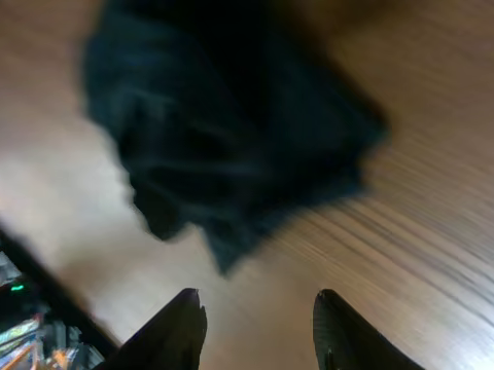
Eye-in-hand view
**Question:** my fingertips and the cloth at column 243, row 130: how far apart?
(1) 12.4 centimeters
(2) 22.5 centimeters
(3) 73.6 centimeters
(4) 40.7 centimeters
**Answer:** (1)

